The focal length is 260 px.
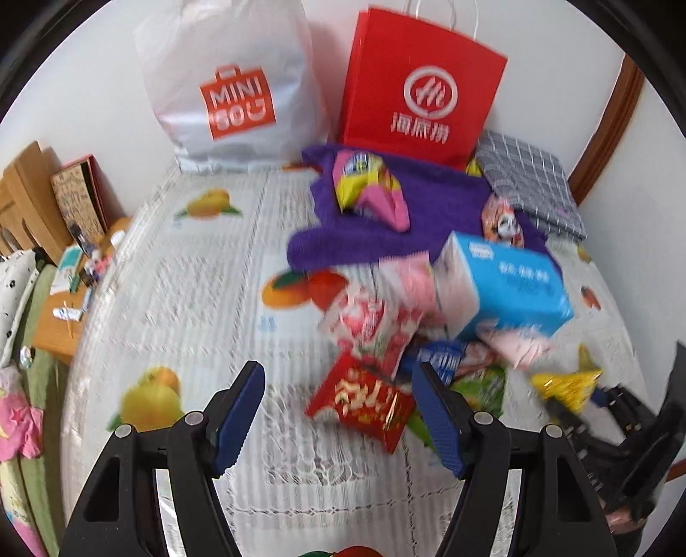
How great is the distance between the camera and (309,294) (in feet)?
0.774

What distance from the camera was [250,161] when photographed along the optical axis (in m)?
0.341

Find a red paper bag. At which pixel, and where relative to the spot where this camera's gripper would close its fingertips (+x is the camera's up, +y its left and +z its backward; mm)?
(422, 90), offset (334, -122, -147)

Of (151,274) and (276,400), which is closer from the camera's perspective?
(276,400)

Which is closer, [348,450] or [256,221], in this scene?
[348,450]

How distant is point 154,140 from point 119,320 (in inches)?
16.86

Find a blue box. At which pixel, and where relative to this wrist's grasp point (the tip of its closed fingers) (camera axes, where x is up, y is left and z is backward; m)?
(510,287), offset (0.044, -0.155, -0.070)

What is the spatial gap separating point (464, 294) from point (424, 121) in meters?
0.293

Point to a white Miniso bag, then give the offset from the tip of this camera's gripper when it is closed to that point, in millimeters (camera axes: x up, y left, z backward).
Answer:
(232, 86), offset (301, 133, -100)

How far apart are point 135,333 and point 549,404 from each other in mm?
382

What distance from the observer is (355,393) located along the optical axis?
0.169 meters

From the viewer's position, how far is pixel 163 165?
427 millimetres

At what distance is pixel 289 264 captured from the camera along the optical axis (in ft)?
0.797

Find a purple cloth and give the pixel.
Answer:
(433, 206)

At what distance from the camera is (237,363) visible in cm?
18.9

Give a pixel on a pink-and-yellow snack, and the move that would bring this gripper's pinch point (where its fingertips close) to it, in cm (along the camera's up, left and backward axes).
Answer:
(369, 193), offset (14.8, -3.4, -13.8)

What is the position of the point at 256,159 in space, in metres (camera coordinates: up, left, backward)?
(0.206, 0.122, -0.339)

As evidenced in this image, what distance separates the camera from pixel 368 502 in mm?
141

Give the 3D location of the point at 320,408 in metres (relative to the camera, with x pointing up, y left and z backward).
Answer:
(-0.075, 0.012, -0.167)

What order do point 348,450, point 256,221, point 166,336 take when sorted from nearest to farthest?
point 348,450 → point 166,336 → point 256,221

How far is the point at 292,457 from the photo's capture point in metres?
0.155

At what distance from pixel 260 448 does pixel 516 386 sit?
238 mm
